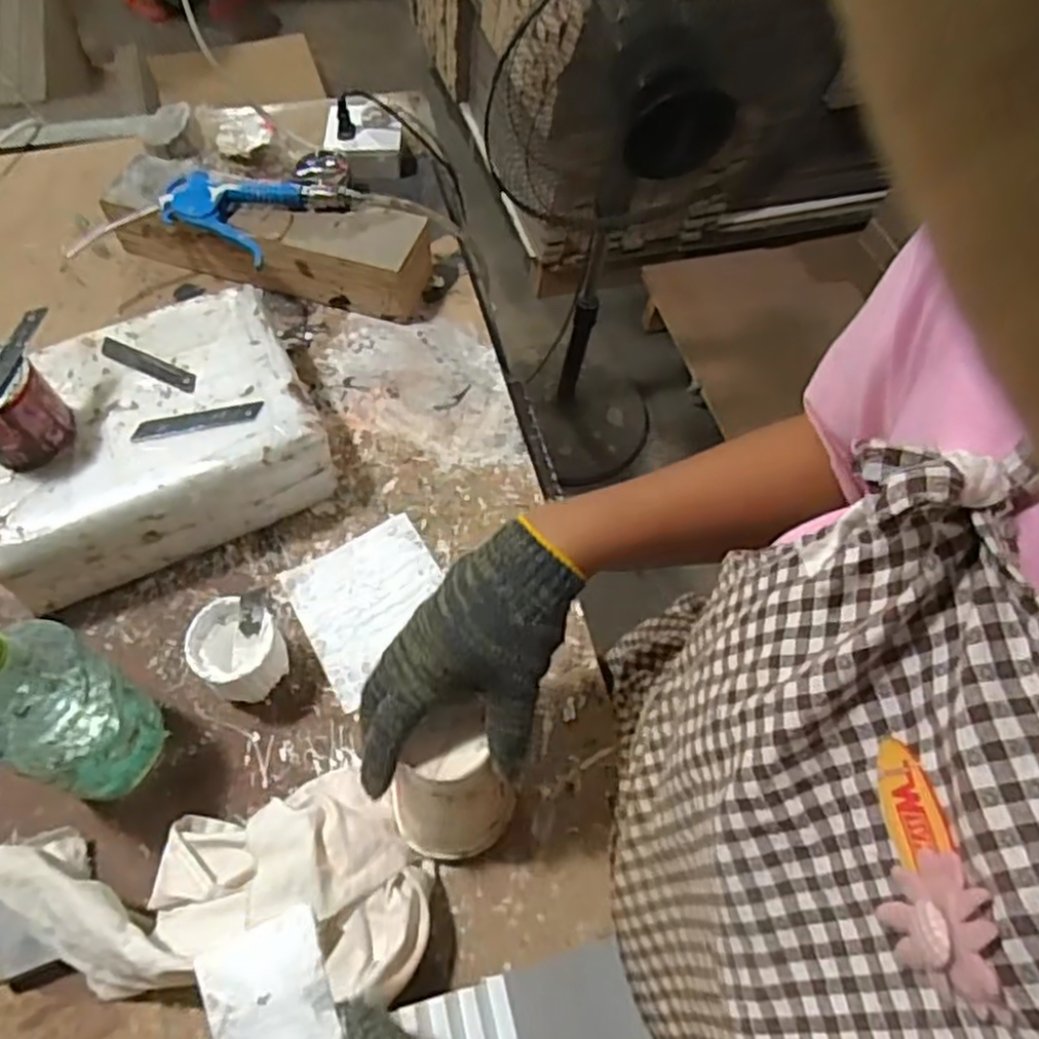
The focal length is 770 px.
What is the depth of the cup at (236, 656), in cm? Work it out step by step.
Endpoints: (236, 596), (236, 702)
True size ≈ 7.9 cm
Size in the image = 702 - 596 = 106 px
Distance = focal length × true size / size in the image = 770 × 7.9 / 106 = 57.4 cm
